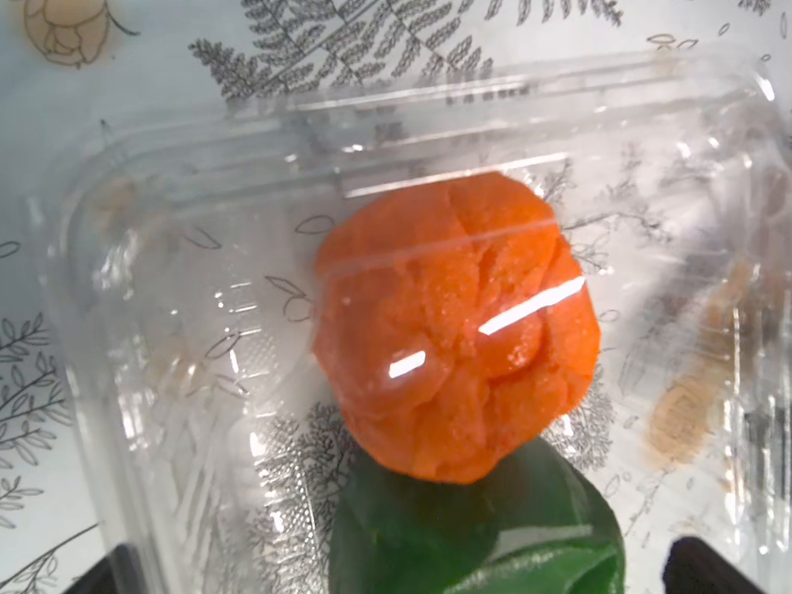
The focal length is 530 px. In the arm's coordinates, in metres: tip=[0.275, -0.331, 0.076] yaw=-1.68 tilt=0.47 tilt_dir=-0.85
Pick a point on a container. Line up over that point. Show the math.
Container: pixel (186, 214)
Spot straight below the gripper: (335, 431)
Offset right in the picture: about -0.036 m
Offset up in the picture: about 0.057 m
Picture right, in the arm's axes = (cos(yaw), sin(yaw)) = (cos(-1.68), sin(-1.68)) = (-0.109, -0.994)
Picture up, in the arm's axes = (-sin(yaw), cos(yaw)) = (0.994, -0.109)
Move = offset right * picture right + offset up * picture up = -0.036 * (-0.109, -0.994) + 0.057 * (0.994, -0.109) = (0.061, 0.030) m
New position = tip + move = (0.275, -0.331) + (0.061, 0.030) = (0.336, -0.301) m
Length of the move = sqrt(0.061^2 + 0.030^2) = 0.068 m
Already lined up (within 0.02 m)? 0.068 >= 0.02, so no
